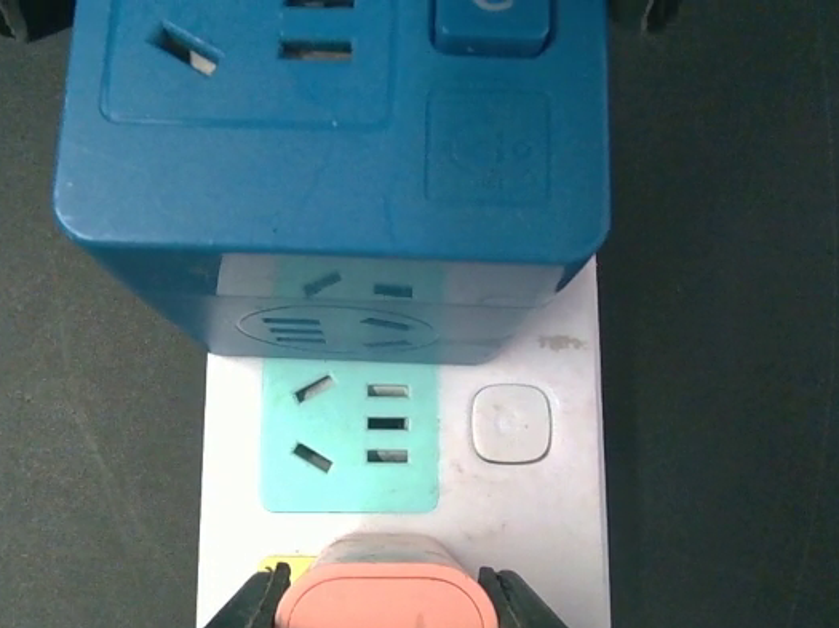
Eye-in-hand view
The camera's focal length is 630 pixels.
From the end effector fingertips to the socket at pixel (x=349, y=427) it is four centimetres.
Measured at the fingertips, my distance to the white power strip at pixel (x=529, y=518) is four centimetres.
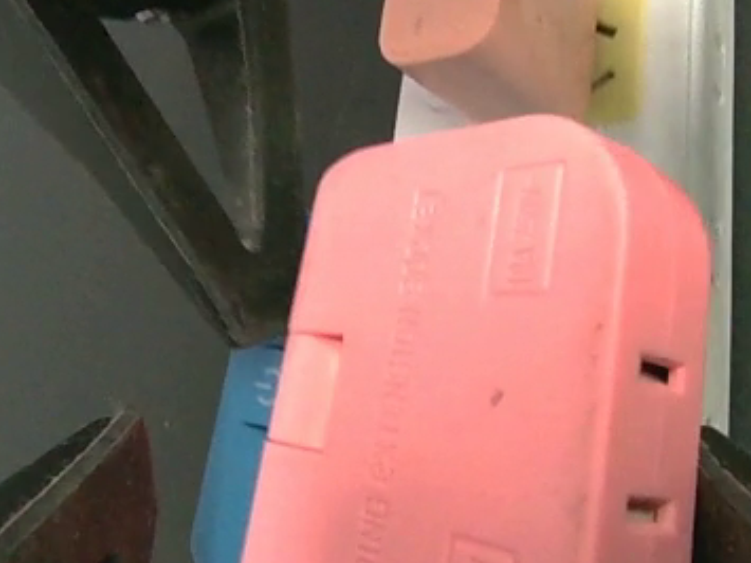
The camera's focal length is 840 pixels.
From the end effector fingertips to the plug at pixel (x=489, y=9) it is nine centimetres.
